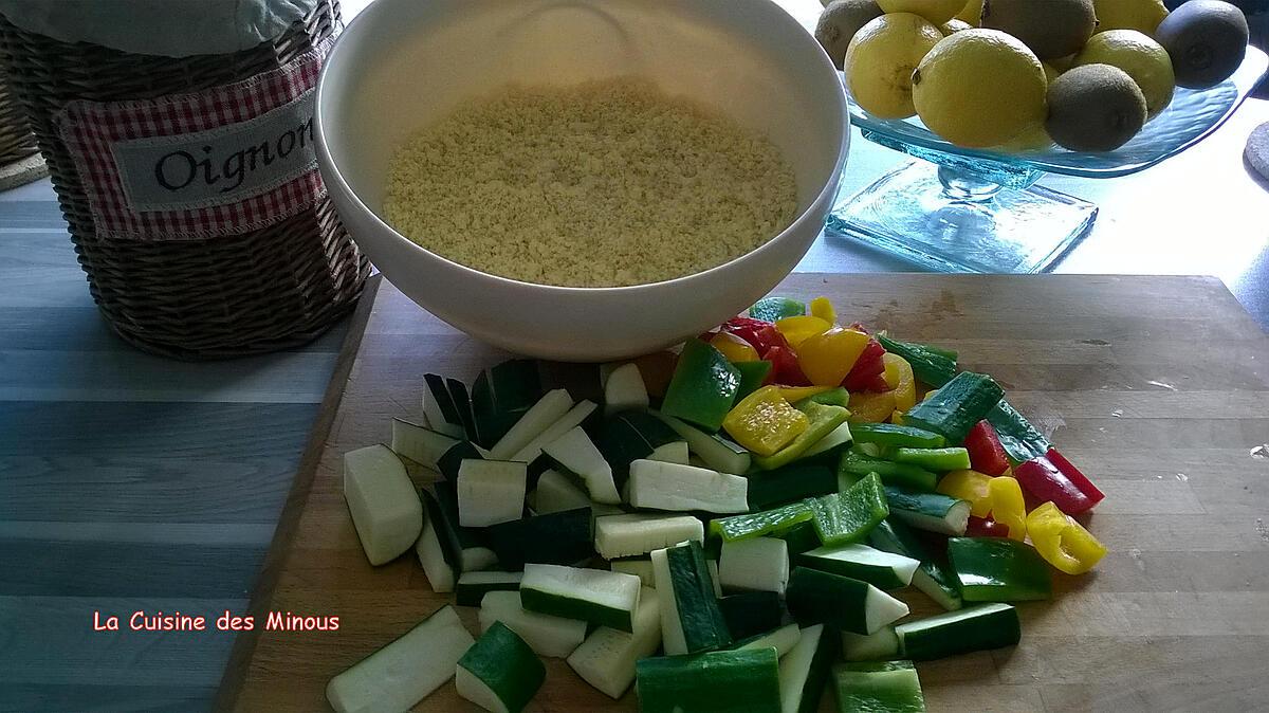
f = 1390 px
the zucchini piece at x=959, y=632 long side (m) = 0.052
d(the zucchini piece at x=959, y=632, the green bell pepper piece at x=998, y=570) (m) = 0.041
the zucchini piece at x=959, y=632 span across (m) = 0.017
